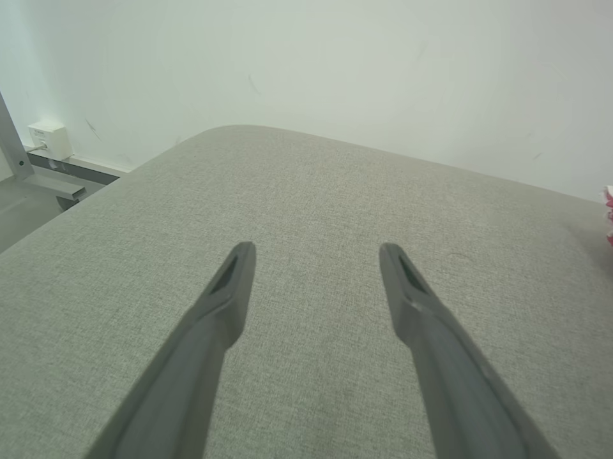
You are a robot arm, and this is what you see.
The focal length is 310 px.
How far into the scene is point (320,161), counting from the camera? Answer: It's about 39.7 centimeters away.
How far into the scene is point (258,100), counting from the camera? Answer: It's about 66.3 centimeters away.
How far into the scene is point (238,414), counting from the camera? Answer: It's about 16.4 centimeters away.
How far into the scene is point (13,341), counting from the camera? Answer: It's about 18.3 centimeters away.
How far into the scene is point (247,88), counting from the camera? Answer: It's about 65.6 centimeters away.
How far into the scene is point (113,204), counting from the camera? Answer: It's about 30.3 centimeters away.
